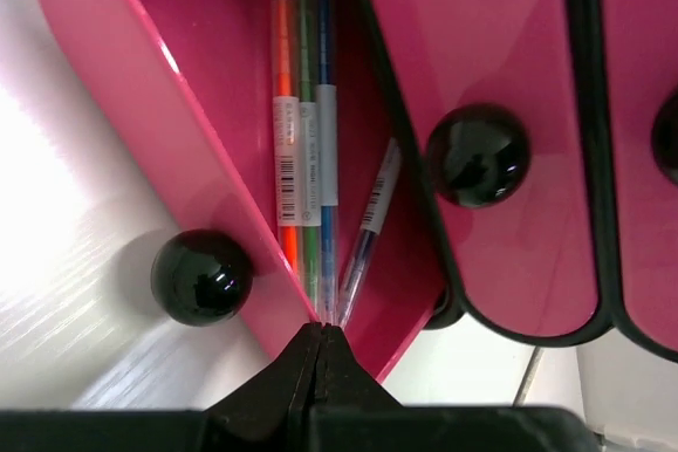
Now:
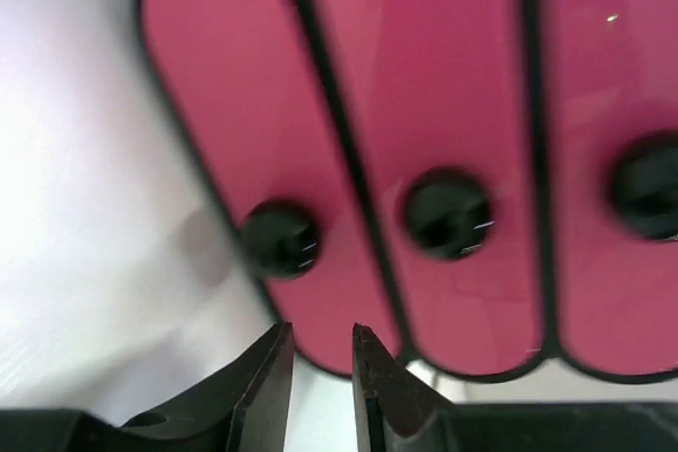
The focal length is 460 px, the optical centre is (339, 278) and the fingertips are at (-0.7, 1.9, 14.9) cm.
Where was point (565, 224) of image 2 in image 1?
[620, 170]
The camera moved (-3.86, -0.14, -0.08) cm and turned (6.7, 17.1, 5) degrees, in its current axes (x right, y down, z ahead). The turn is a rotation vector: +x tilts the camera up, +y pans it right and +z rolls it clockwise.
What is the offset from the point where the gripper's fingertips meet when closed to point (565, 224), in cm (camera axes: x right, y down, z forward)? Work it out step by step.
Match in image 1: (620, 170)
Lens distortion: small
Without the rotation = (620, 170) rotated by (-6.7, -17.1, -5) degrees = (446, 220)
Shift in x = 446 - 565 = -119 px
Pixels from centre = 446 - 339 = 107 px
Depth = (focal length * move right - pixels from centre * move ahead) / shift = (460 * (-3.86) - 107 * (-0.08)) / (-119) = (-1775.6 - (-8.56)) / (-119) = -1767.04 / (-119) = 14.8 cm
Right of the camera = (x - centre x) * depth / focal length = (565 - 339) * 14.8 / 460 = 7.3 cm
Down from the camera = (y - centre y) * depth / focal length = (224 - 278) * 14.8 / 460 = -1.7 cm
Offset = (right, down, depth) - fingertips = (7.3, -1.7, 14.8) - (-0.7, 1.9, 14.9) = (8.0, -3.6, -0.1) cm
If I closed now, would that point be between the fingertips? no
